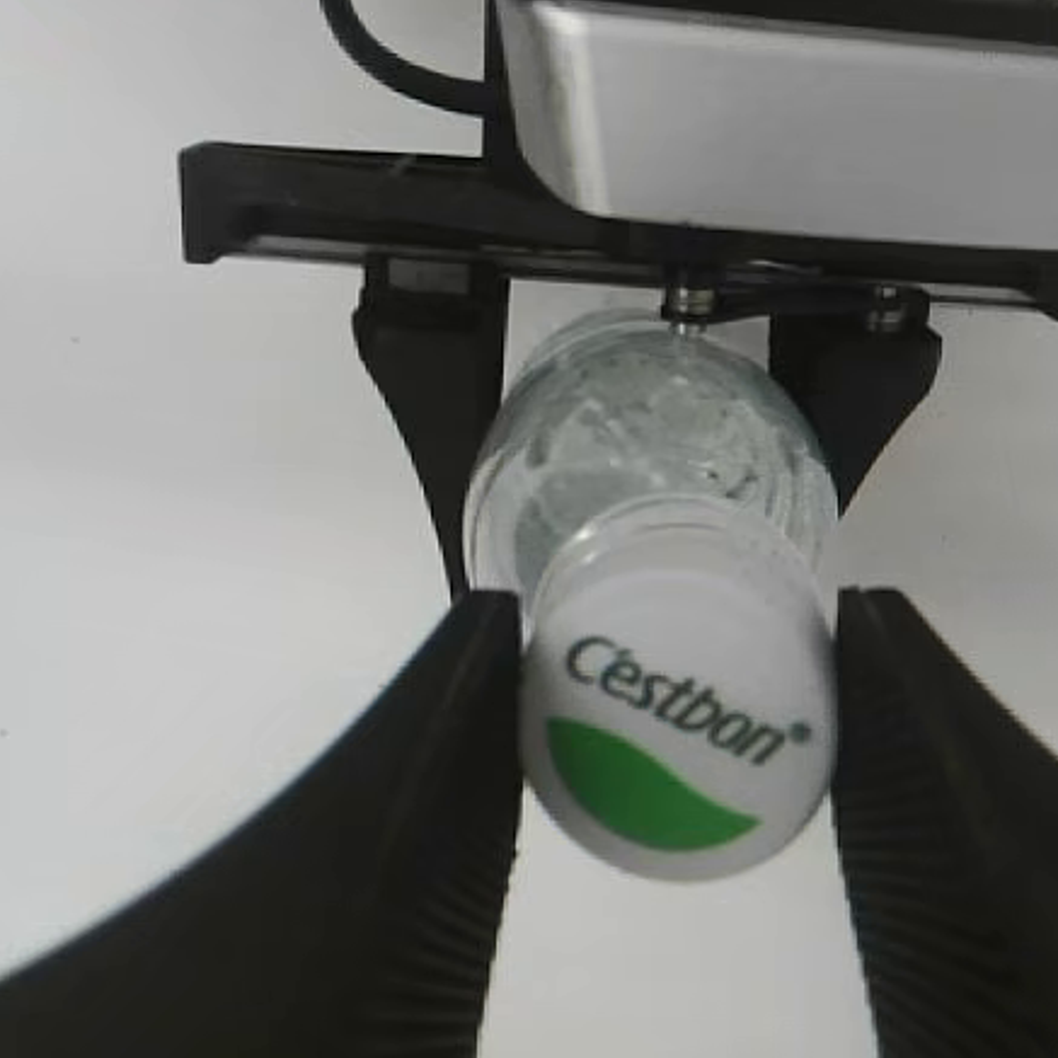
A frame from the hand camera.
A grasp on the white cap requires a jaw opening of about 0.03 meters.
